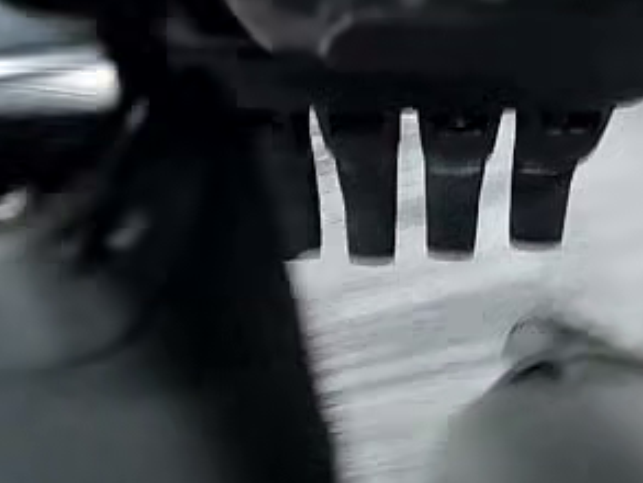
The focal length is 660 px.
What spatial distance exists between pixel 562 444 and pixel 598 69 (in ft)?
0.16

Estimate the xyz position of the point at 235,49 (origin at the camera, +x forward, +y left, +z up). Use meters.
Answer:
(0.065, 0.008, 0.018)

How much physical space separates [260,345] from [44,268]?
2.2 cm

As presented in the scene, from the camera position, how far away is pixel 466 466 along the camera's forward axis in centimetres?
9.2

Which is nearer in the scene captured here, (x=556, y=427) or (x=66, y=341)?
(x=66, y=341)

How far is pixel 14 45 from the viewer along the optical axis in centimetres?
5.8

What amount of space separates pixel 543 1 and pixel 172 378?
1.88 inches

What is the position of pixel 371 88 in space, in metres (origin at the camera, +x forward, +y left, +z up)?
(0.074, -0.006, 0.017)

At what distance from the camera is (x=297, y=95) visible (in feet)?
0.24

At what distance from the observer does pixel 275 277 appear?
2.75 inches

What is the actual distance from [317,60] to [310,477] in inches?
1.83

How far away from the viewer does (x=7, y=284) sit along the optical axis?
0.06 metres

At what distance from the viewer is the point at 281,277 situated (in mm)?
71

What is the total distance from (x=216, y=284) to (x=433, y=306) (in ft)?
1.87

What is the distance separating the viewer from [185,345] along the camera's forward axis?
0.200 feet

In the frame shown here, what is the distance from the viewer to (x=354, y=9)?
6.0 cm

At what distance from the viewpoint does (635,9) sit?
6.1cm

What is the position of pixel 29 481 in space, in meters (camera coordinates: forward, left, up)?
(0.066, 0.028, -0.024)

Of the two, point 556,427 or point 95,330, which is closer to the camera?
point 95,330

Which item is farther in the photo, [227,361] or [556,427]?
[556,427]
